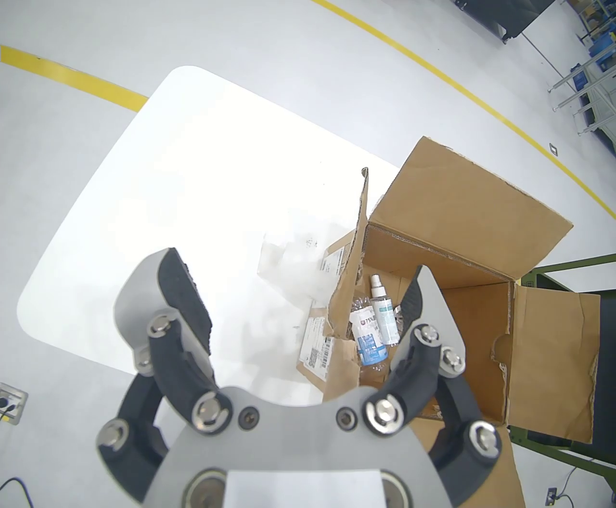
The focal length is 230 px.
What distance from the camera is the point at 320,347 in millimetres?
340

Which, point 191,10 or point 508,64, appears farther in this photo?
point 508,64

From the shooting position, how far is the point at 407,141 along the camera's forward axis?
4.983ft

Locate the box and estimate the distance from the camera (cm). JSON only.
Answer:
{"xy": [442, 205], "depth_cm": 30.1}

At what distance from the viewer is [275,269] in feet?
1.425

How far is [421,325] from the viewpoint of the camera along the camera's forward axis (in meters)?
0.086

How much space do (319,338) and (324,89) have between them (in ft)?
5.142

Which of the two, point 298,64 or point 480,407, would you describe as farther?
point 298,64

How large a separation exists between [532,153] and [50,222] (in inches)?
138.74

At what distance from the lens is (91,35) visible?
103.6cm

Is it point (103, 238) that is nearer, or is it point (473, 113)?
point (103, 238)

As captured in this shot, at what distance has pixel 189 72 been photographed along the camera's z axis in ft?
1.542

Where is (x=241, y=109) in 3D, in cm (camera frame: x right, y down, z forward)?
(-12.5, -31.7, 48.5)

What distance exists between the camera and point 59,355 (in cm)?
73.9

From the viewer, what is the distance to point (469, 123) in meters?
1.781

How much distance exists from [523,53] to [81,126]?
4.685 metres

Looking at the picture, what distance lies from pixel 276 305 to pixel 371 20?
7.950 feet

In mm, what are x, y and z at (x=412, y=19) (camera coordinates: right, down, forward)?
(1018, -2122, 1878)
